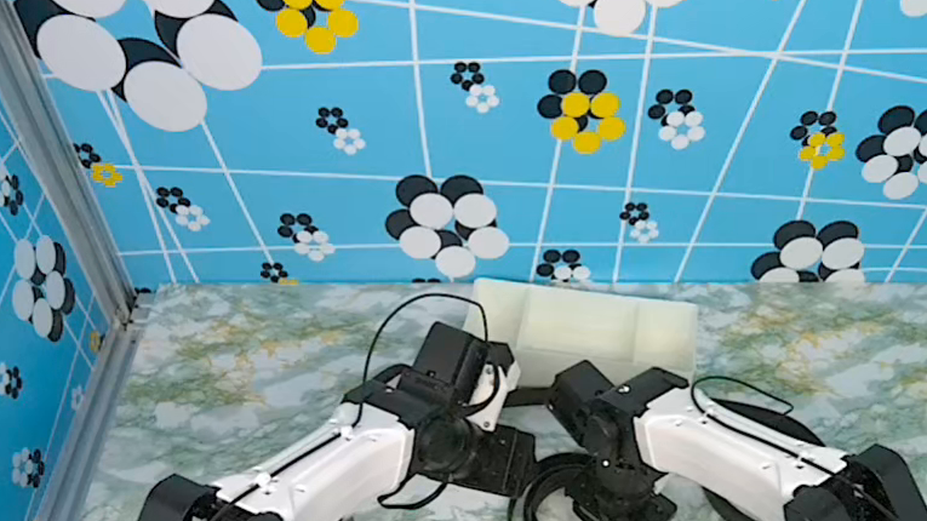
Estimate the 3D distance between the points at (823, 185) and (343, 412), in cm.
74.7
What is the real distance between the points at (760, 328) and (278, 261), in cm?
66.1
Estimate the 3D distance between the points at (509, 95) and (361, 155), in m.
0.196
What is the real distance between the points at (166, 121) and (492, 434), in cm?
55.4
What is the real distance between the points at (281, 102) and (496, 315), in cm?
37.2
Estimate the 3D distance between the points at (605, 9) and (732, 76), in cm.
17.1
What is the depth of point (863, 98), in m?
1.033
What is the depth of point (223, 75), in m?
1.002
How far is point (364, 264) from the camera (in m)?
1.239
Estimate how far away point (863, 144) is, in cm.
108.0
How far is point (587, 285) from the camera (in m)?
1.253
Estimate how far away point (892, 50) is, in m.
0.982
